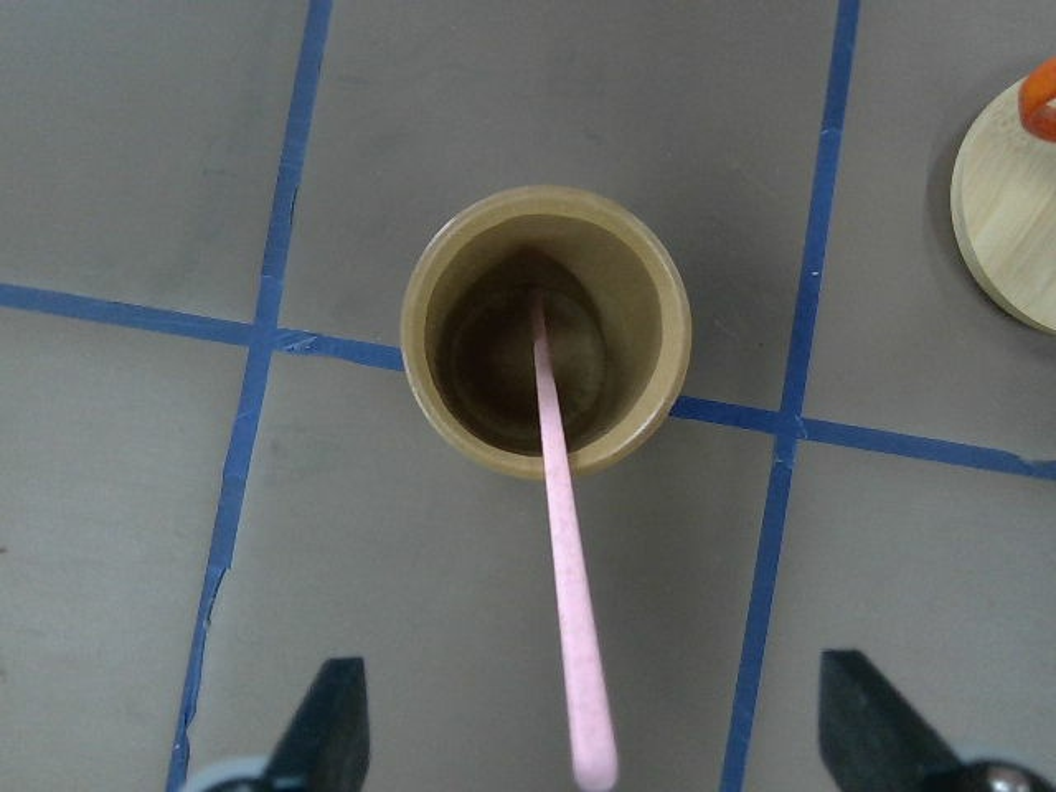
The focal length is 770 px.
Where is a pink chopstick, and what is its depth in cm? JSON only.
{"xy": [596, 766], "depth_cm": 12.9}
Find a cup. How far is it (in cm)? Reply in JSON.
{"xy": [566, 243], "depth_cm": 24.9}
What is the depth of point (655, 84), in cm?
34.6
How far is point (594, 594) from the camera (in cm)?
33.8
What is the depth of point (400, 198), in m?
0.339
